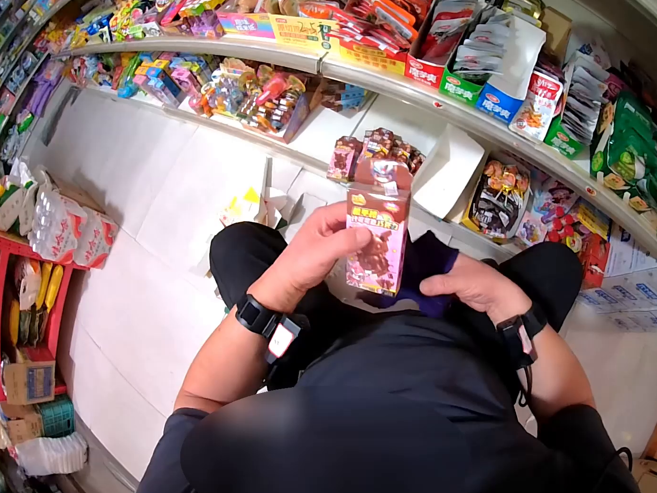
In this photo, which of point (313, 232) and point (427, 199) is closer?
point (313, 232)

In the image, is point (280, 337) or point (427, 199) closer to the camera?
point (280, 337)

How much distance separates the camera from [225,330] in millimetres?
335

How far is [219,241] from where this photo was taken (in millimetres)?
505

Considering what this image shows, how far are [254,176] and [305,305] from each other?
69.1 cm

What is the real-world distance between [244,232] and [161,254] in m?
0.775

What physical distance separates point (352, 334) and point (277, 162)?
84.1 centimetres

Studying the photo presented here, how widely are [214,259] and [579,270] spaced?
2.286 ft

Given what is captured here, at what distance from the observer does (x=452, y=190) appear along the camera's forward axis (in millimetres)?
740

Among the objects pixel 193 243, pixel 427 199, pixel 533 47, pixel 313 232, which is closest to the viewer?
pixel 313 232

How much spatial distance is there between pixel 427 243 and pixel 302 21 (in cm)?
46.9

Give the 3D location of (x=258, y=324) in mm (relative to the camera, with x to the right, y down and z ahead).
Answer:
(-85, 92, 332)

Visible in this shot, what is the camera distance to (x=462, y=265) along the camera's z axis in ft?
1.158

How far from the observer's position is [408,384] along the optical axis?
26.5 cm

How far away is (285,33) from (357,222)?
474 millimetres

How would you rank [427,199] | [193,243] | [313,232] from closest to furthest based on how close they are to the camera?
[313,232], [427,199], [193,243]

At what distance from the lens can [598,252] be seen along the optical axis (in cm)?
58.5

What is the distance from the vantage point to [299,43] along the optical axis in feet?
1.617

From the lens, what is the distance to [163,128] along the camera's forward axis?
49.44 inches

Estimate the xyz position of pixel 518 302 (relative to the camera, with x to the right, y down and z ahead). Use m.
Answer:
(0.246, 0.074, 0.317)

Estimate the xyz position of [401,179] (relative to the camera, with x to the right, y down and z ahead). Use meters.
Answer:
(0.069, -0.065, 0.272)

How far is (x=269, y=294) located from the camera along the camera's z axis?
0.336 m

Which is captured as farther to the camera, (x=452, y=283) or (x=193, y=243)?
(x=193, y=243)
